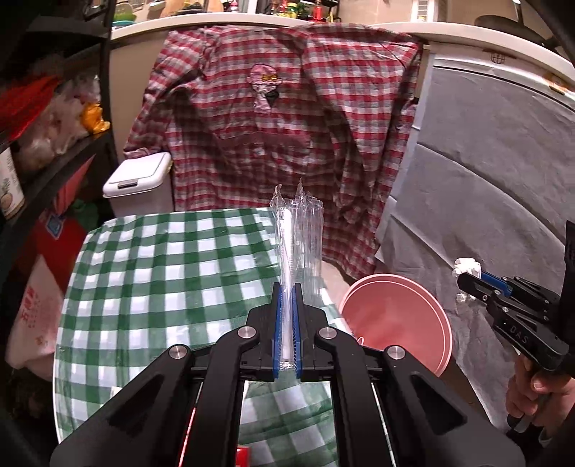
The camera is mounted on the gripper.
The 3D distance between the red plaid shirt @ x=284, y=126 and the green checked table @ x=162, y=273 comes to 500 millimeters.
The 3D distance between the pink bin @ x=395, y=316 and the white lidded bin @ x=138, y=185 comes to 730 millimeters.
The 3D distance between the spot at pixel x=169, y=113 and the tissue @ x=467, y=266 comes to 797 millimeters.
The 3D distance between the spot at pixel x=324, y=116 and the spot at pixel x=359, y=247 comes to 403 millimeters.
